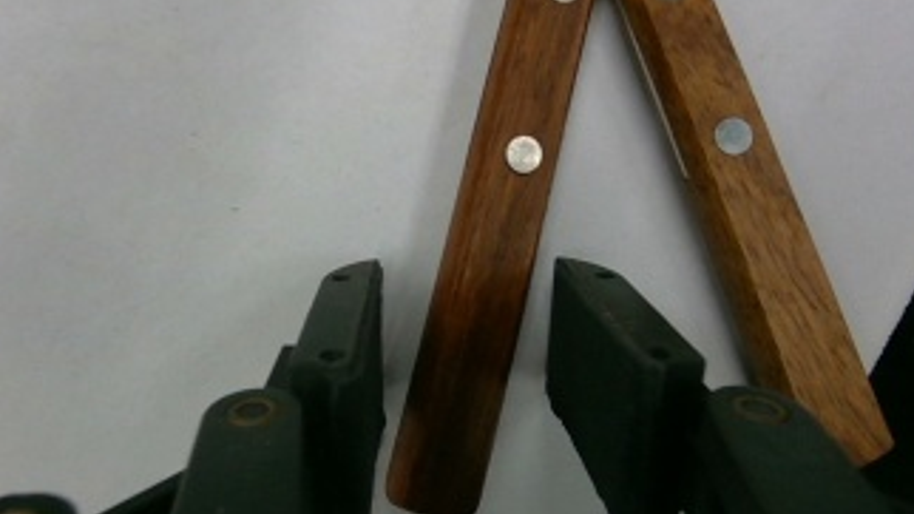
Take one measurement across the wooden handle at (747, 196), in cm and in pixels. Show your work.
Actual size ≈ 1.4 cm
Endpoints: (703, 214), (785, 181)
Size in pixels = √((785 - 703)² + (214 - 181)²) = 88 px
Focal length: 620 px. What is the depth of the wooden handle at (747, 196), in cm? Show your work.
Depth = focal length × actual size / size in pixels = 620 × 1.4 / 88 = 9.9 cm
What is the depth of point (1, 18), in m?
0.108
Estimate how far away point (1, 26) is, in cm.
10.9
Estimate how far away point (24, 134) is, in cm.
11.0
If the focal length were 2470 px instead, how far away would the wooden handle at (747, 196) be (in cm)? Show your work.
Depth = focal length × actual size / size in pixels = 2470 × 1.4 / 88 = 39.3 cm
